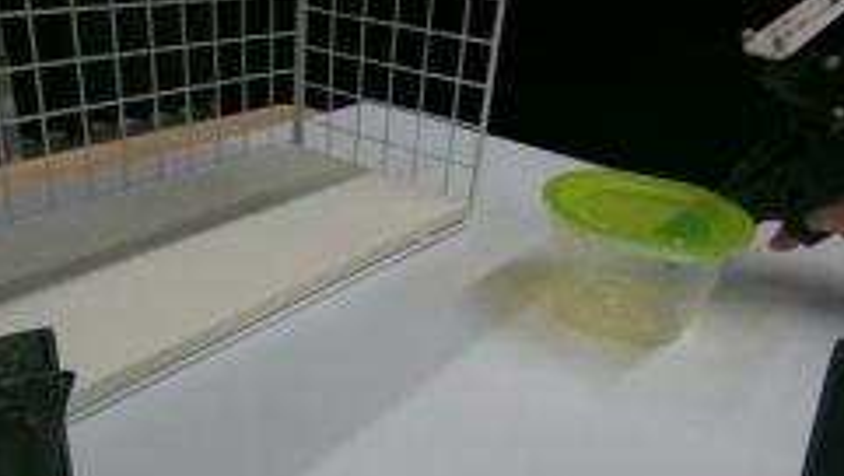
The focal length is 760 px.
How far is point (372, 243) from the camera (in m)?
0.43
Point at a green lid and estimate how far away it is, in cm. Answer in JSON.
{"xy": [656, 215], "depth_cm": 39.7}
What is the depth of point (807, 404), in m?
0.35
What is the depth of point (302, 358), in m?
0.35
